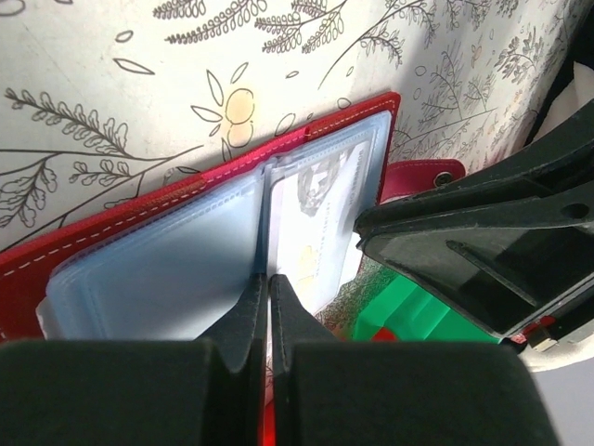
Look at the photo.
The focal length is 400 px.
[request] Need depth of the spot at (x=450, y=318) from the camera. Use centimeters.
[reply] 27.4 centimeters from the camera.
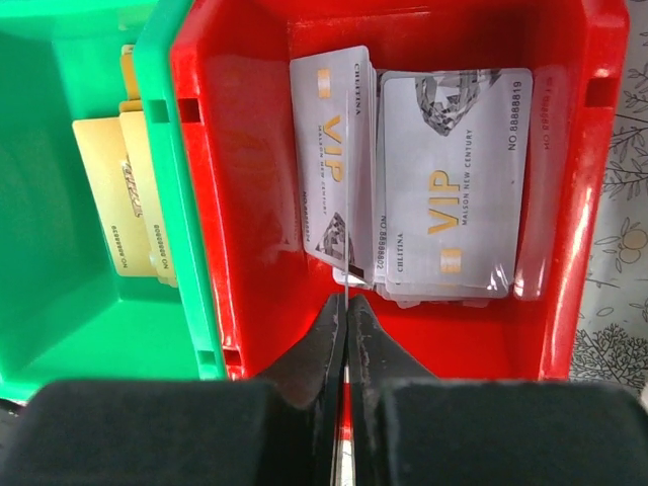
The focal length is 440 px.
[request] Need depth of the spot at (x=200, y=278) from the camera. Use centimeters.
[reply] 15.4 centimeters from the camera.
